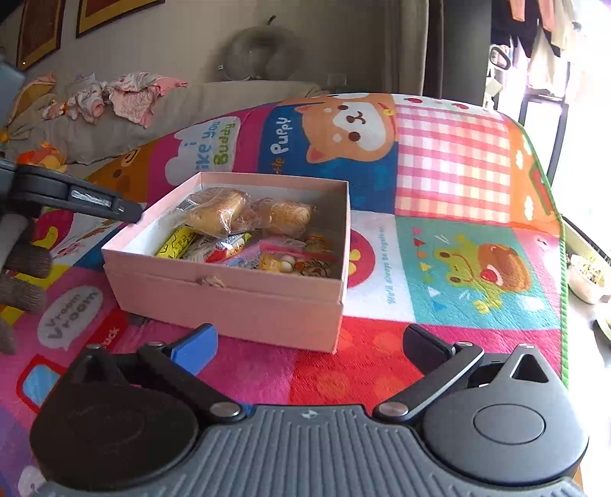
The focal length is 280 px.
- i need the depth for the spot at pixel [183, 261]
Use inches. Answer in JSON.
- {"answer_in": 7.1}
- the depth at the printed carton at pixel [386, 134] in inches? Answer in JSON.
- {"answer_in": null}
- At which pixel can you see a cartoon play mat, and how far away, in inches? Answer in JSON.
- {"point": [458, 244], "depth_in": 13.4}
